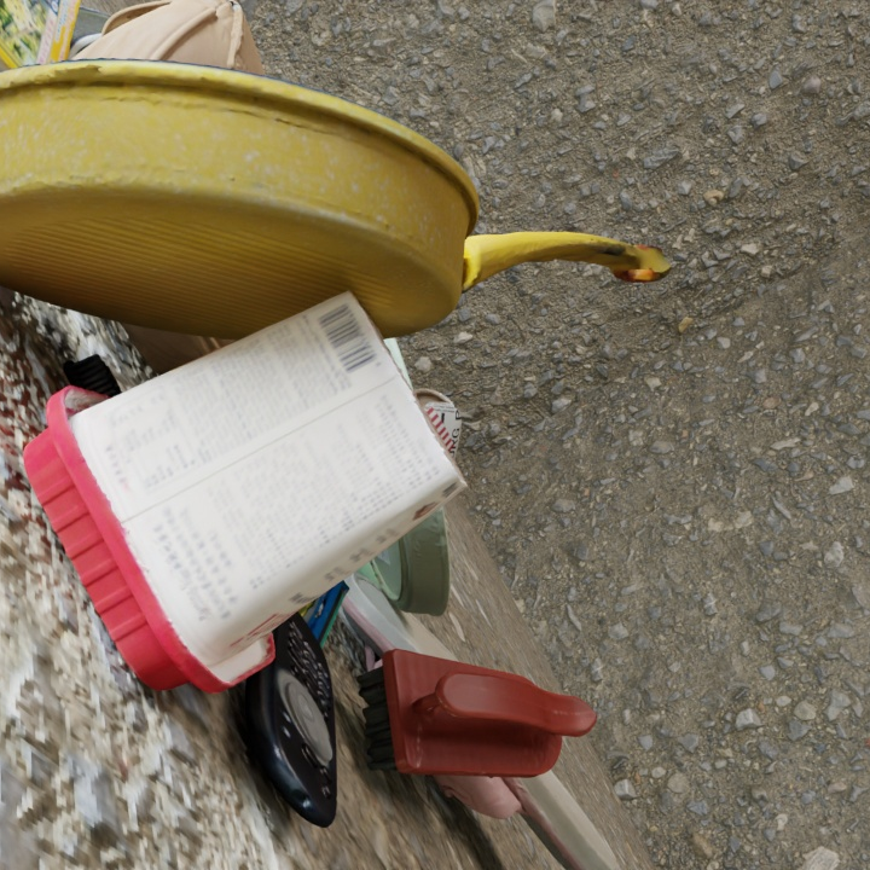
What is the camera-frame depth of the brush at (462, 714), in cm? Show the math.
Edges: (357, 682), (596, 720)
True span across the line of sight ≈ 13.3 cm
Span in pixels = √((596 − 357)² + (720 − 682)²) = 242 px
Focal length ≈ 1110 px
Depth = focal length × true span ÷ span in pixels = 1110 × 13.3 ÷ 242 = 61.0 cm
